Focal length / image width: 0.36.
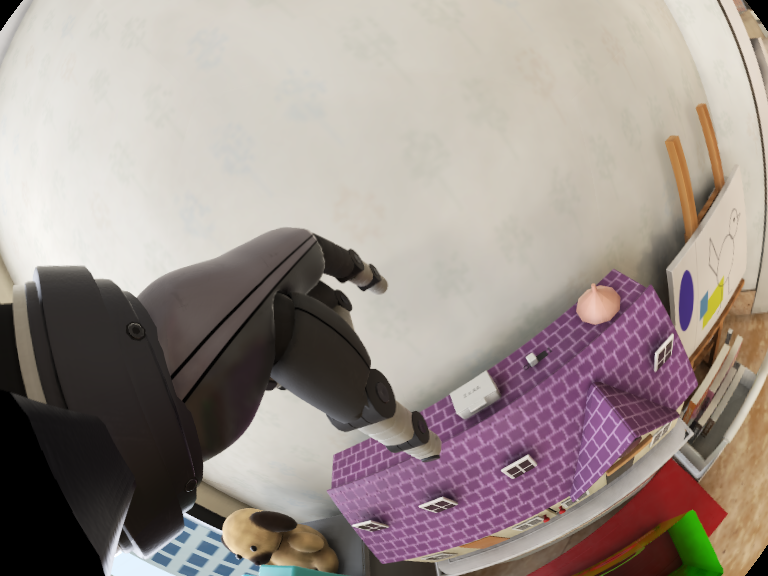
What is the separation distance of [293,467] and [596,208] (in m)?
0.81

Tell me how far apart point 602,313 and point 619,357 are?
0.06 m

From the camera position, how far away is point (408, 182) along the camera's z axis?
31.6cm

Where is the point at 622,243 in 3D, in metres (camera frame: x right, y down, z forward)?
(0.426, -0.080, 0.365)

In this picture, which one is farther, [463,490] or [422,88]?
[463,490]

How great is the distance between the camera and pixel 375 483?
13.80 inches

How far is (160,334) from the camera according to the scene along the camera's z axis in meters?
0.04

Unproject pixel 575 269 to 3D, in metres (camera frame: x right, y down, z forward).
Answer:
(0.312, -0.030, 0.379)

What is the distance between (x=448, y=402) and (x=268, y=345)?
0.38m

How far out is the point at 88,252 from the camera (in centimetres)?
30.3

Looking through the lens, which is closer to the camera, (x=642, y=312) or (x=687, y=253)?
(x=642, y=312)

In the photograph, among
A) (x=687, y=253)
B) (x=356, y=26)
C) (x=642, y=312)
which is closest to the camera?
(x=356, y=26)

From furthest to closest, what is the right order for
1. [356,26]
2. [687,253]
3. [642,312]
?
[687,253], [642,312], [356,26]

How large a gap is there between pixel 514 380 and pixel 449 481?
169 millimetres

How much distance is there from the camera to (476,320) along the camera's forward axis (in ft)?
1.32

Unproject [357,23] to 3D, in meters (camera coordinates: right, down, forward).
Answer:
(-0.032, -0.318, 0.226)

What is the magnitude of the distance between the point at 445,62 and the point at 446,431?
0.48m

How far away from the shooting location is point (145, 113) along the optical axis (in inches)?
9.27

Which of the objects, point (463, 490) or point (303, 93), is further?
point (463, 490)

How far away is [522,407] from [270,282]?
0.34 meters

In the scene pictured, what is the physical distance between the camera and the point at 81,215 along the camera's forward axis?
0.27m

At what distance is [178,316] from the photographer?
4.5 centimetres

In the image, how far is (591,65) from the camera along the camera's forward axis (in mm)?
241
